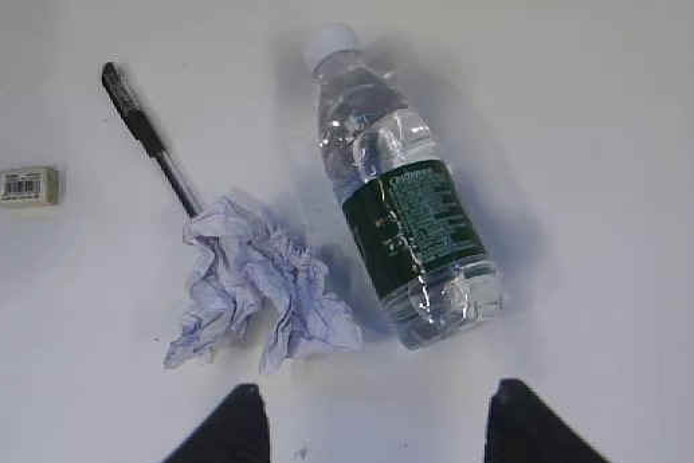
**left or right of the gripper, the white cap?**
left

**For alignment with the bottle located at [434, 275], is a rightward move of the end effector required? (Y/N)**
Y

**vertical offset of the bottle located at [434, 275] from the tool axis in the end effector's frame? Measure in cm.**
down 6.0 cm

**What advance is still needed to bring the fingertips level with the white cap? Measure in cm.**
approximately 27.4 cm

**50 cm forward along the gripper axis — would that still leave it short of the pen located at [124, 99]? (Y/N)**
N

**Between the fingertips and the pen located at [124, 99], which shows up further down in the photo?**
the fingertips

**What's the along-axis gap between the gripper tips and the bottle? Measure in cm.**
approximately 17.9 cm

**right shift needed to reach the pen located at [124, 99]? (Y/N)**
N

